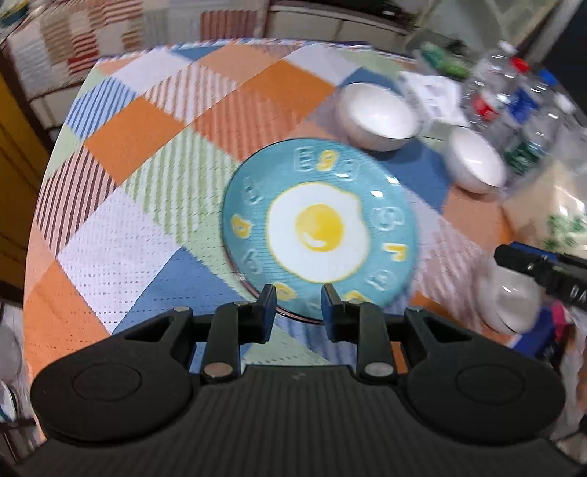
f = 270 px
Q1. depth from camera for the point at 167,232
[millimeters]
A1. 270 mm

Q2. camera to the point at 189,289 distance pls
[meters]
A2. 0.250 m

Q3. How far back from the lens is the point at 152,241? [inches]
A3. 10.3 in

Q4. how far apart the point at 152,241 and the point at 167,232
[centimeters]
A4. 1.9 cm

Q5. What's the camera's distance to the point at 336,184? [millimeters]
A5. 306 mm

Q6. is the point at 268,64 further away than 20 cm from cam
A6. Yes

